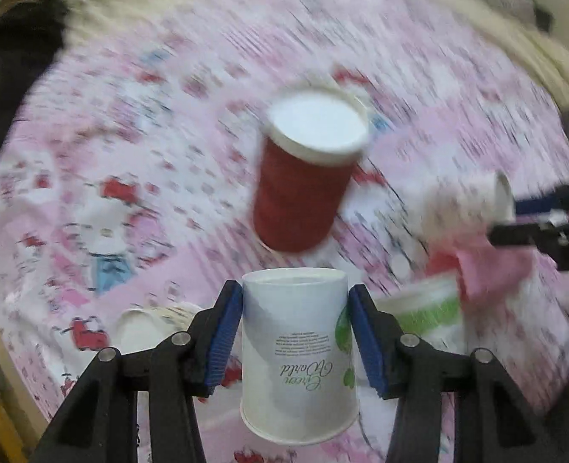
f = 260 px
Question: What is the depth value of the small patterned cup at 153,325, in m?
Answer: 0.145 metres

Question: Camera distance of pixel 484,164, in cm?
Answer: 25.7 centimetres

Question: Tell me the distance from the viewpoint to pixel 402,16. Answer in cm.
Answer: 39.5 centimetres

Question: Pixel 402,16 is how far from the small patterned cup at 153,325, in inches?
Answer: 27.3 inches

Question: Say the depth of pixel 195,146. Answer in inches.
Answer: 10.8 inches

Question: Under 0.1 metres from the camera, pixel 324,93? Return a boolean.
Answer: False

